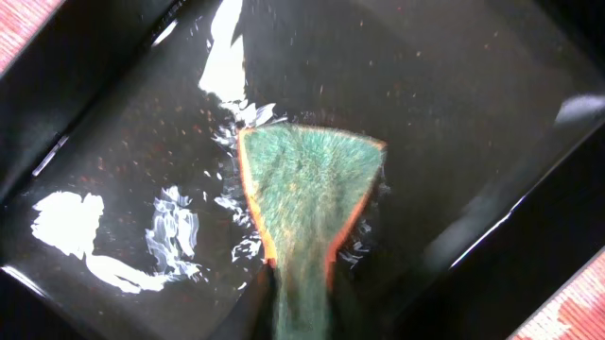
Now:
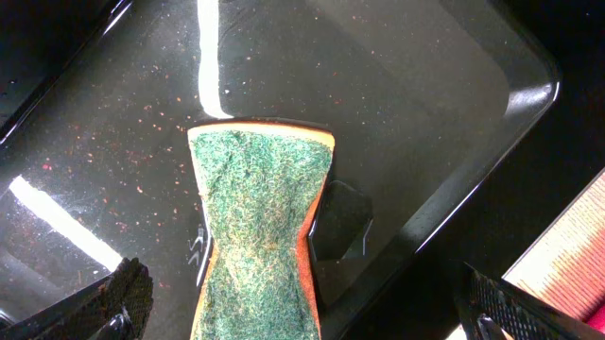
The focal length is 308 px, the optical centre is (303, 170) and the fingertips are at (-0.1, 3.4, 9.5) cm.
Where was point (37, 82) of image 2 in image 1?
[88, 97]
